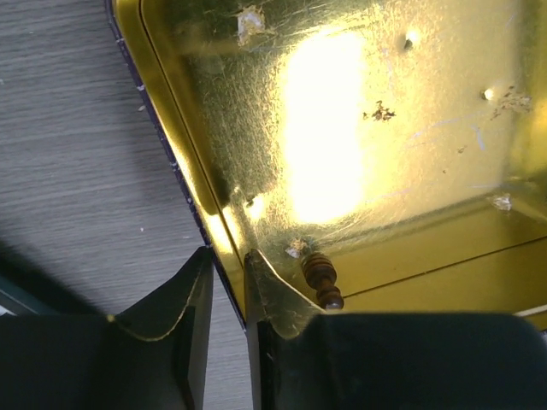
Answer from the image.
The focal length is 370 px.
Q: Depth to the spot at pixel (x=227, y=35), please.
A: about 14 centimeters
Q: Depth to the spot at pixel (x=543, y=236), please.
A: about 19 centimeters
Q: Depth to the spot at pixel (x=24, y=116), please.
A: about 14 centimeters
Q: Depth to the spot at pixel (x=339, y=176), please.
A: about 17 centimeters
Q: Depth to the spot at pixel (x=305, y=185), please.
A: about 17 centimeters
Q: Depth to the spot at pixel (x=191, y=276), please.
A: about 10 centimeters
